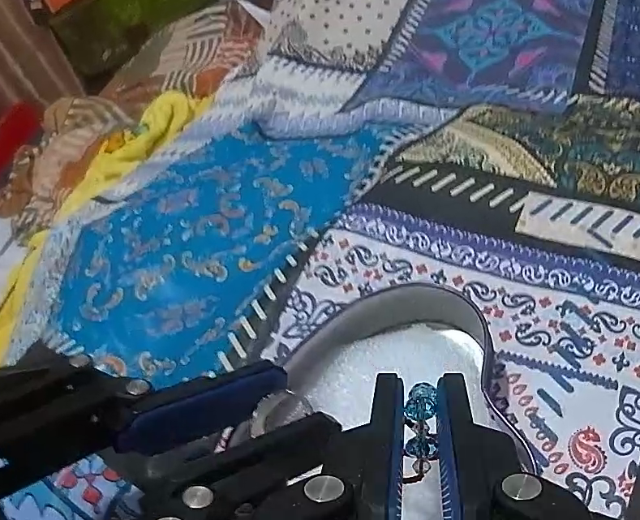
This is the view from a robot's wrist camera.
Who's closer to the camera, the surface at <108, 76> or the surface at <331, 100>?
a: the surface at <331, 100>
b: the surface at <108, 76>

a

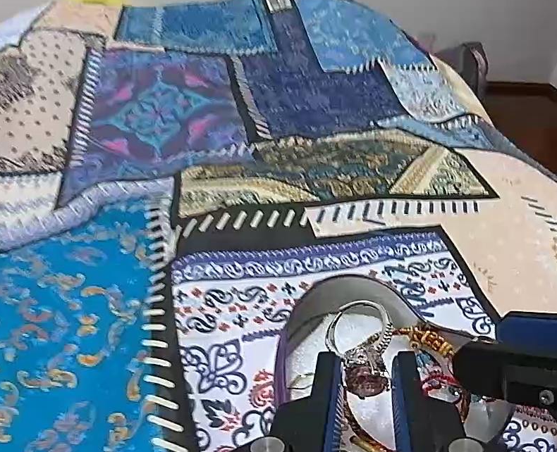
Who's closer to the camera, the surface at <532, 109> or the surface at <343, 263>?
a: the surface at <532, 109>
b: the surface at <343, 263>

b

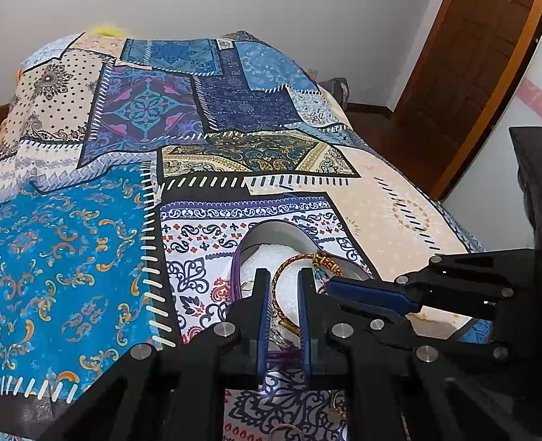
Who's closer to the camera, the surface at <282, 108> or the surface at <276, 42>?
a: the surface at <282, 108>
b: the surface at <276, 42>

a

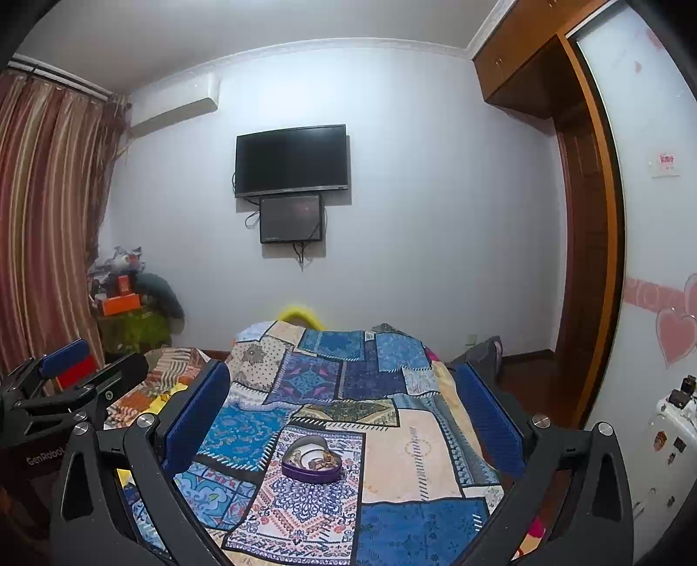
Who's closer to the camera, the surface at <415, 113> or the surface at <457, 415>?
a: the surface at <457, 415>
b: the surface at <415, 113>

a

